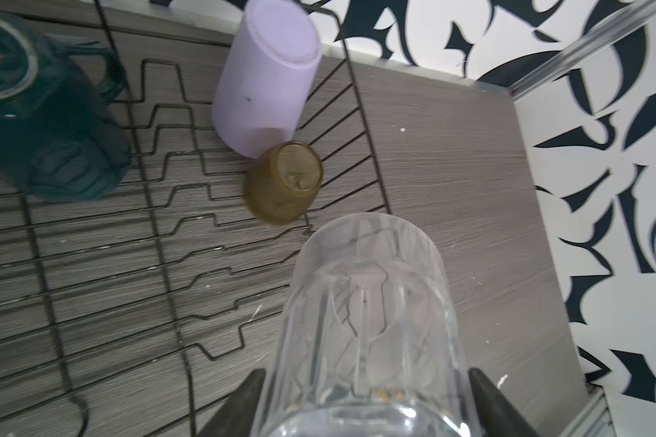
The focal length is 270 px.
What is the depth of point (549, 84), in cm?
69.7
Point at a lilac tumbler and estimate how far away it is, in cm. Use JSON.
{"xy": [274, 56], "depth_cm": 19.7}
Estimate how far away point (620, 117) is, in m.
0.592
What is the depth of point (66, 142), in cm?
16.6
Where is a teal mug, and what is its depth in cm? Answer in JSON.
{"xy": [45, 135], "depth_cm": 15.3}
